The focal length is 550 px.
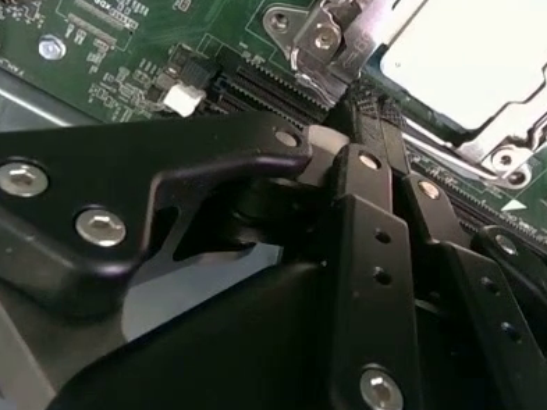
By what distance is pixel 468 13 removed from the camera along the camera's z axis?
0.138 meters

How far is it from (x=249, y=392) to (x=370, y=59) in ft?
0.363

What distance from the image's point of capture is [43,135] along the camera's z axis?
0.268 ft

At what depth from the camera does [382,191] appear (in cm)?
11.0

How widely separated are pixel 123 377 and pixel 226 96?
11.6cm

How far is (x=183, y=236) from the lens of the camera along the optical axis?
0.327 ft

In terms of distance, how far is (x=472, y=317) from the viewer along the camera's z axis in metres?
0.083

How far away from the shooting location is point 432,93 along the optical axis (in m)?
0.154

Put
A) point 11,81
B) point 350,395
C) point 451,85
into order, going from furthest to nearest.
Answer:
point 11,81
point 451,85
point 350,395

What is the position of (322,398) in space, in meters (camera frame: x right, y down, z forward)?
(0.006, 0.021, 0.063)

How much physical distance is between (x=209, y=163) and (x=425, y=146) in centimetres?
9.9

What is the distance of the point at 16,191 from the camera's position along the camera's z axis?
0.236 feet

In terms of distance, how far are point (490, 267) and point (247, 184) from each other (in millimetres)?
47

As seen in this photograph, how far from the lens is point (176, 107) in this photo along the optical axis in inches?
6.12

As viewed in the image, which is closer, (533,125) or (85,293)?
(85,293)

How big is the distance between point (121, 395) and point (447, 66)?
0.124 m

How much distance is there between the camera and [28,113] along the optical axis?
174 millimetres

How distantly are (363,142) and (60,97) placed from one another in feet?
0.341

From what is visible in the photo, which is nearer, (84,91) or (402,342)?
(402,342)

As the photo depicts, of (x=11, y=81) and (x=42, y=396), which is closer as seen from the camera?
(x=42, y=396)

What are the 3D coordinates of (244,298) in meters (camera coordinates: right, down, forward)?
(-0.004, 0.013, 0.078)

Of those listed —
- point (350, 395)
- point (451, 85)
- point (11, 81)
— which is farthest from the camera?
point (11, 81)

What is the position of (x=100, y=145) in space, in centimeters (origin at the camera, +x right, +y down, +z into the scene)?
(-2.6, -0.9, 8.5)
